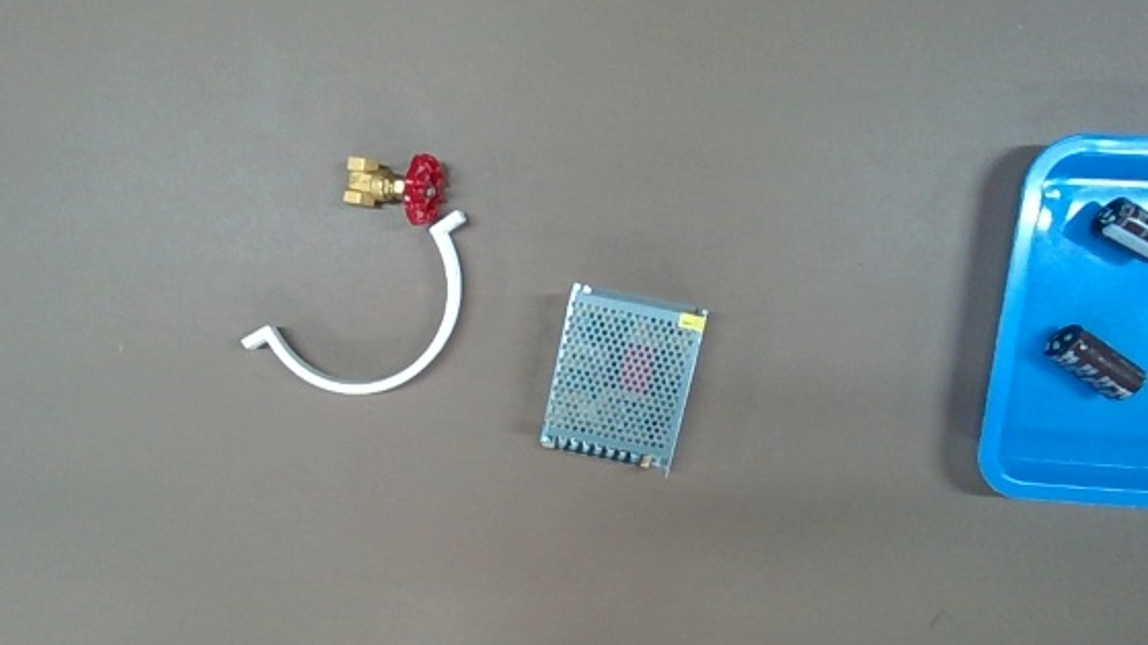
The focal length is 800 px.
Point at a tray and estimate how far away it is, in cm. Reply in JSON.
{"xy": [1060, 440], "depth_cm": 61.6}
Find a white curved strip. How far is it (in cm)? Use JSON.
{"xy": [440, 233], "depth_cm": 59.6}
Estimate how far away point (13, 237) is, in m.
0.639
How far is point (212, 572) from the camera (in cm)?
67.9
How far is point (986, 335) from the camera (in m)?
0.608
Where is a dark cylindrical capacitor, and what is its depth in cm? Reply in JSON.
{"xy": [1075, 348], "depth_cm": 57.9}
